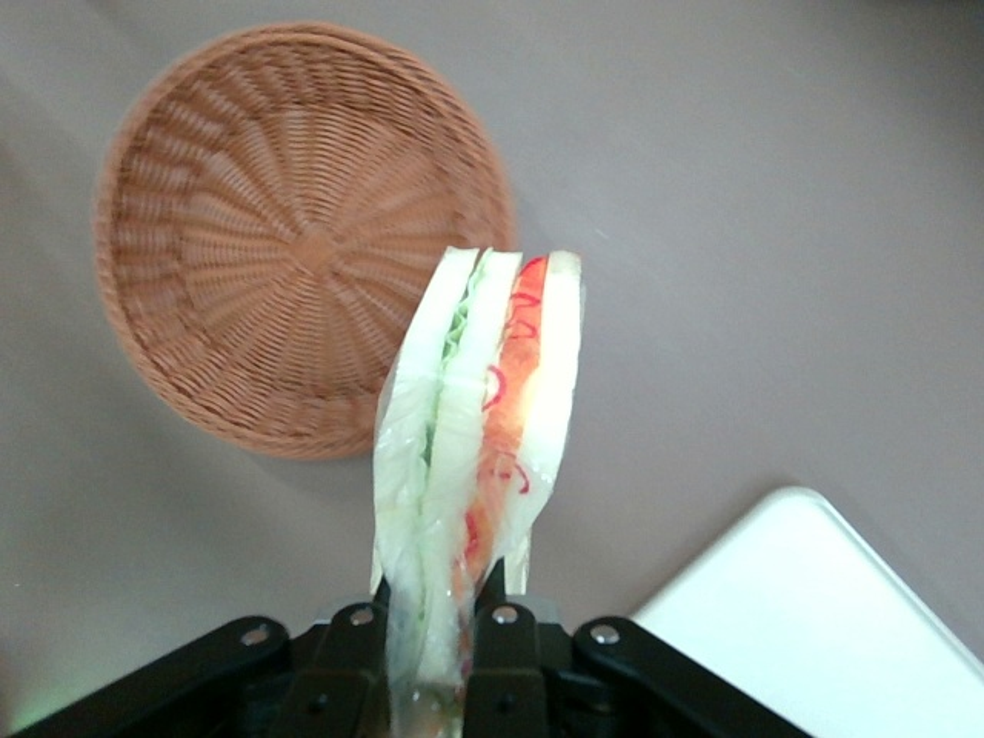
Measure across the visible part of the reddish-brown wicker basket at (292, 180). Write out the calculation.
Physical span ≈ 28.9 cm
Opposite edges: (163, 399), (410, 56)
Span in pixels = √((410 − 163)² + (399 − 56)²) = 423 px
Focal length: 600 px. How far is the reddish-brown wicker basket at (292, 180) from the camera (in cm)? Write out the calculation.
Depth = focal length × physical span ÷ span in pixels = 600 × 28.9 ÷ 423 = 41.0 cm
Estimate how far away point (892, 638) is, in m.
0.475
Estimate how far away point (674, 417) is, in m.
0.464
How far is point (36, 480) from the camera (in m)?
0.483
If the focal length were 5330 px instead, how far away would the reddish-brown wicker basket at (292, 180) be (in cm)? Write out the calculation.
Depth = focal length × physical span ÷ span in pixels = 5330 × 28.9 ÷ 423 = 364.2 cm
